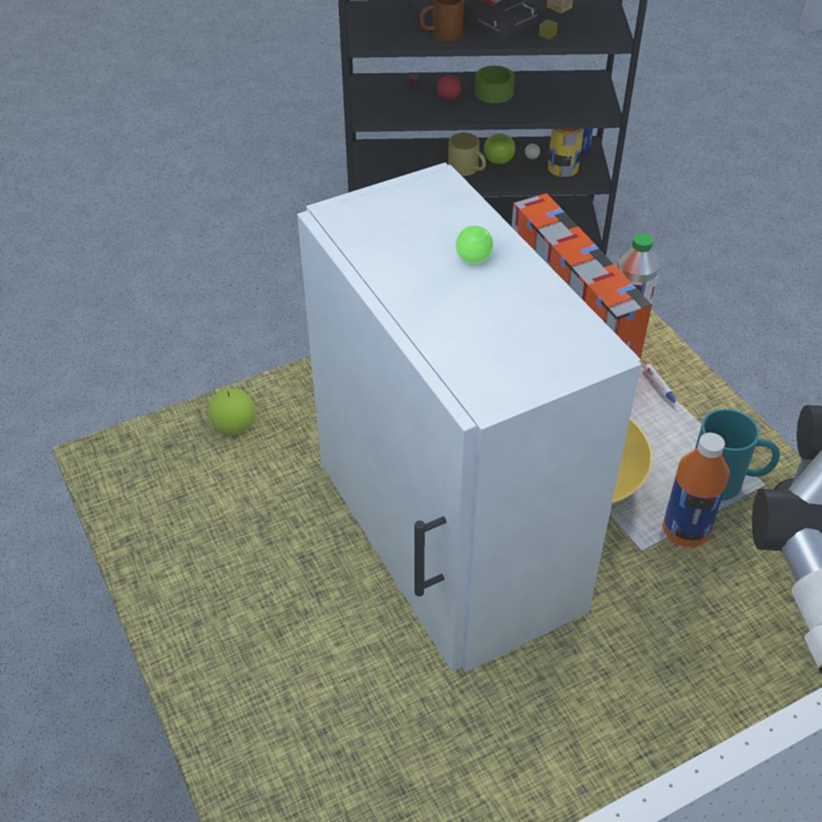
### Distance of the spot at (283, 714) from the lens, in feet? No need to be exact. Answer in a sentence.
Its depth is about 4 ft.

### Need depth of the ball at (474, 244) from the camera. Answer in feet. No need to be exact. Answer in a sentence.
It's about 4 ft away.

### How far is the bottle at (696, 493) from me, looking through this camera, in feet? No need to be exact. Tell me briefly.
Roughly 4 ft.

### How far is the marker at (659, 383) from me, looking through this camera, in feet? No need to be exact. Tell me briefly.
5 ft or so.

### How far back from the lens is the spot at (635, 454), in feet? No need to be exact. Tell me briefly.
Somewhere near 5 ft.

